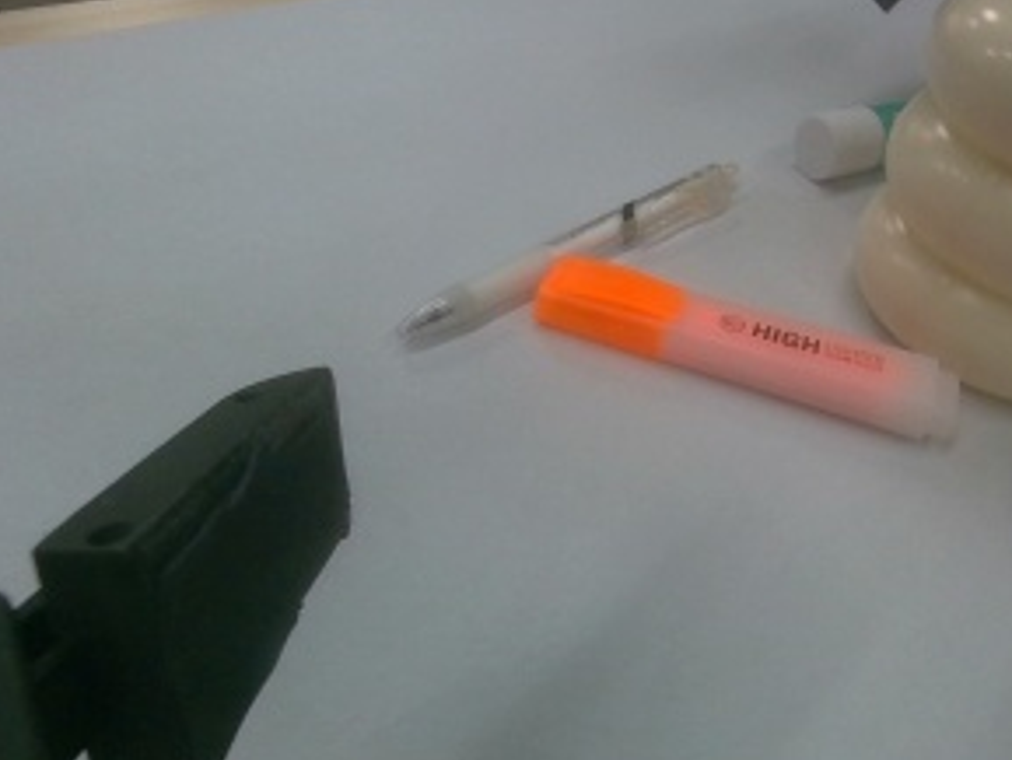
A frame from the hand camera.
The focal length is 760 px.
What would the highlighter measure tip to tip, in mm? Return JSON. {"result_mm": 119}
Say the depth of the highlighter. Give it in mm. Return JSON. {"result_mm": 206}
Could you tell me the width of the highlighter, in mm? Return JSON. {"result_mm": 20}
